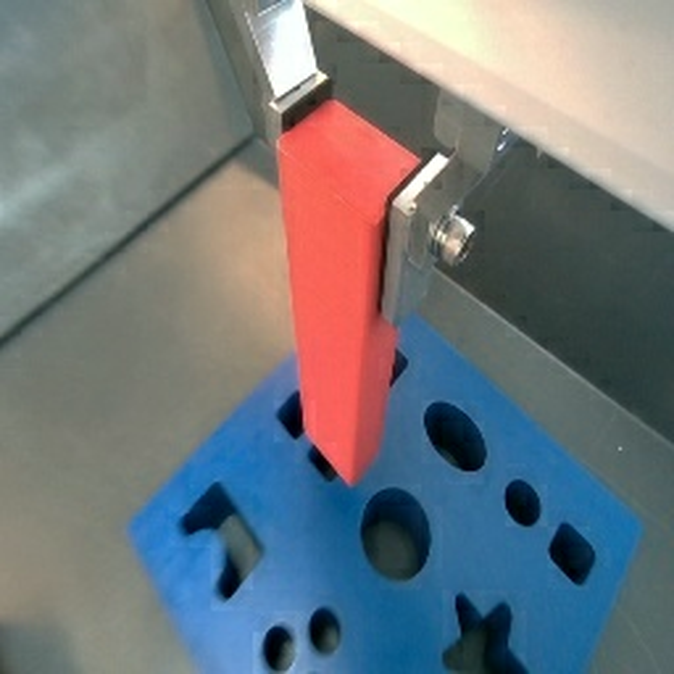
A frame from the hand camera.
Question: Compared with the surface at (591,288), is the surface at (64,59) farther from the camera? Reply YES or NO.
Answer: YES.

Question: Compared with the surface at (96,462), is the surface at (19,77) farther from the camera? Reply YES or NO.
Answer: YES.

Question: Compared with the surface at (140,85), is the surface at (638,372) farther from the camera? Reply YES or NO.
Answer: NO.

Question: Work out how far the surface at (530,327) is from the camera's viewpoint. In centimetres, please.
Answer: 37.1 centimetres.

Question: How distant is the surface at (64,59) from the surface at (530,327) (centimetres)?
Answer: 49.8 centimetres.

